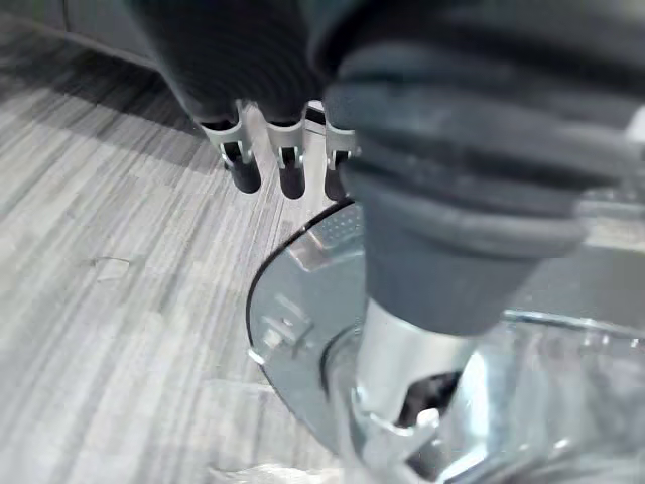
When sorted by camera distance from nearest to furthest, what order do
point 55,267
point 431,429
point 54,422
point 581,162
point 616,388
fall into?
1. point 581,162
2. point 431,429
3. point 616,388
4. point 54,422
5. point 55,267

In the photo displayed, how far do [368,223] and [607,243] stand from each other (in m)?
0.147

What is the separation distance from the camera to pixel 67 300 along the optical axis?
1.709 feet

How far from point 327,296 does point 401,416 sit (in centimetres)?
12.3

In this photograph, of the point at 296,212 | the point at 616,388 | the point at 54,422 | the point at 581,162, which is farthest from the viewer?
the point at 296,212

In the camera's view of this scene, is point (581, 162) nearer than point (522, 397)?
Yes

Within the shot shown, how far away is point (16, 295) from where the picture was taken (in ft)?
1.641

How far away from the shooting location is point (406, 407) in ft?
0.281

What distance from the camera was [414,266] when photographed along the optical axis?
6.1 cm

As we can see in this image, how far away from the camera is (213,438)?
47.5cm

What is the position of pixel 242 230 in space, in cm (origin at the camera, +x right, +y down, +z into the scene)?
(-20.7, -5.2, 71.6)

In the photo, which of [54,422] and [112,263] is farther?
[112,263]

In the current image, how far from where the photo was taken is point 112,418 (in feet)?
1.484

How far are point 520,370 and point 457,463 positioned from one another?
63 mm

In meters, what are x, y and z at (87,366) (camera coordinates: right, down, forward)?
(-0.383, 0.180, 0.479)

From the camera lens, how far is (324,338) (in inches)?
8.83

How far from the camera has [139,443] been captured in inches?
17.57

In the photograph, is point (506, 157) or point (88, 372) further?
point (88, 372)

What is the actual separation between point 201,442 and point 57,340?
0.926 ft

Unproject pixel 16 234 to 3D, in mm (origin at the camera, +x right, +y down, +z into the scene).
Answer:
(-576, -34, 553)

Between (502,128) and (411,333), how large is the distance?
1.78 inches

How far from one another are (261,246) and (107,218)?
1.036ft

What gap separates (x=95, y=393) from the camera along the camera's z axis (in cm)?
46.3
